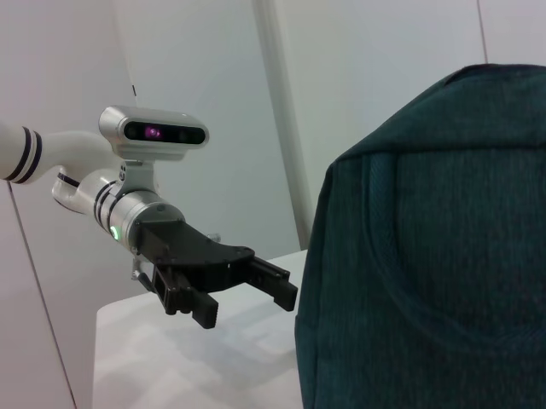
**Question:** Report the depth value at point (69, 304). (in centimeters) Tell me briefly.
**Answer:** 132 centimeters.

**Question:** Give the depth of point (124, 50) relative to the camera. (in centimeters) Tell me briefly.
**Answer:** Somewhere near 134 centimeters.

**Question:** Straight-line distance, point (124, 50) to point (259, 61) in centimeters? Tell me briefly.
**Answer:** My estimate is 35 centimeters.

**Question:** Which is the more distant of point (372, 111) and point (259, 61)? Tell me briefly.
**Answer:** It's point (259, 61).

**Question:** I'd like the distance from the camera to point (62, 18). (in centimeters) Tell me briefly.
**Answer:** Point (62, 18) sits about 133 centimeters away.

**Question:** depth of point (9, 371)
(in centimeters) Tell me briefly.
**Answer:** Roughly 132 centimeters.

**Question:** If I drew a straight line from point (147, 74) to point (9, 371), how long would it be in centimeters? Tell me briefly.
**Answer:** 83 centimeters

